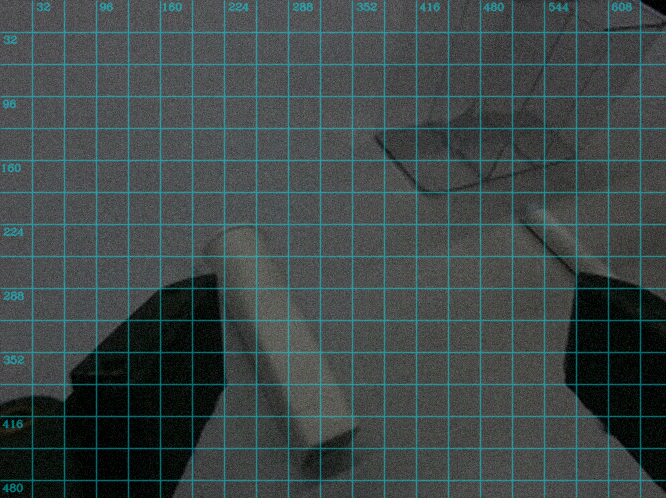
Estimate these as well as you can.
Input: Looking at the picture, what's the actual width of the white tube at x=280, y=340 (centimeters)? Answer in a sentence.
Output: That'd be about 2.2 centimetres.
